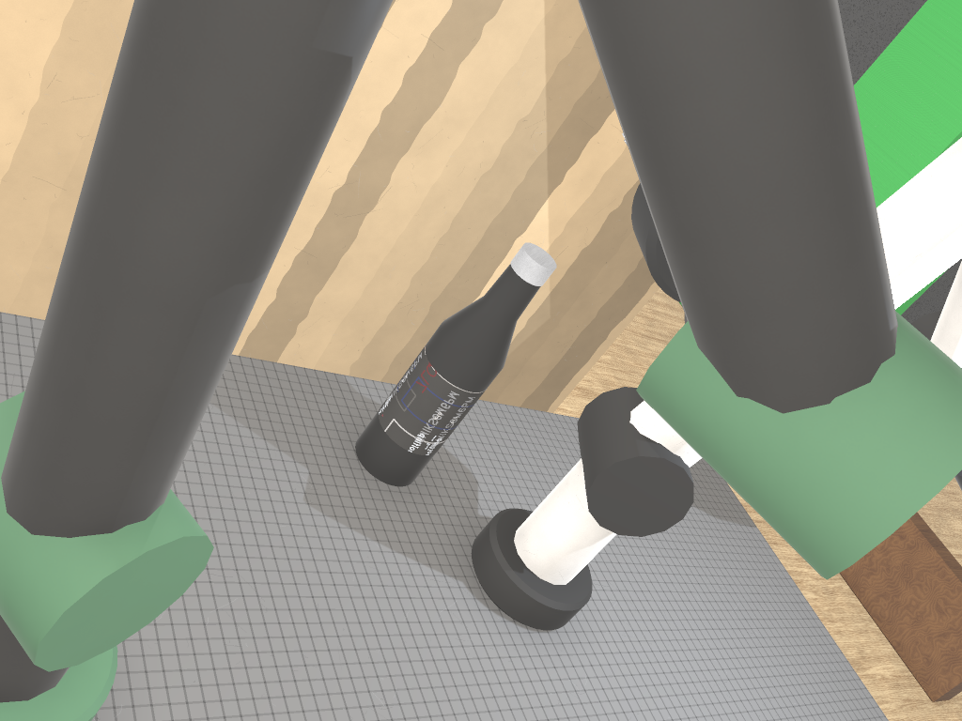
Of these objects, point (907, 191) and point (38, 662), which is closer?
point (38, 662)

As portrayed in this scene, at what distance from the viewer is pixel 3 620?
1.387 feet

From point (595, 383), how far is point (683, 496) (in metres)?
1.955

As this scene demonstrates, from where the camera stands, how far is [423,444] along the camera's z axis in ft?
2.542

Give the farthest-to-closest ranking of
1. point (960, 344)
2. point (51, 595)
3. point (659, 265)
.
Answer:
point (960, 344)
point (659, 265)
point (51, 595)

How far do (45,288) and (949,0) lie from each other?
2905 mm

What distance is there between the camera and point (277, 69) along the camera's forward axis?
26.2cm

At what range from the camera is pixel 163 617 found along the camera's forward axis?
583 mm

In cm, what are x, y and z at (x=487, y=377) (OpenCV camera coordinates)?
(0.5, 1.3, 74.4)

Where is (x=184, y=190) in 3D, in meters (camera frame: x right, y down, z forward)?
(-0.088, -0.050, 0.284)

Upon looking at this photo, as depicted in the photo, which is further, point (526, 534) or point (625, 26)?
point (526, 534)

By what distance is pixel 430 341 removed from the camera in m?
0.754

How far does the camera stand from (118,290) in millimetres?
310

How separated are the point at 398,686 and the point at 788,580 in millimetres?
581

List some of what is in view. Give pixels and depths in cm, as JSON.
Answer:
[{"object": "bottle", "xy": [450, 374], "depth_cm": 73.8}]

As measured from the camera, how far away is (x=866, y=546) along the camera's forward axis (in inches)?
12.25

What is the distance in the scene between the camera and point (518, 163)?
3.482ft

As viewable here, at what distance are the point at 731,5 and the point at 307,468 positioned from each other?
0.581m
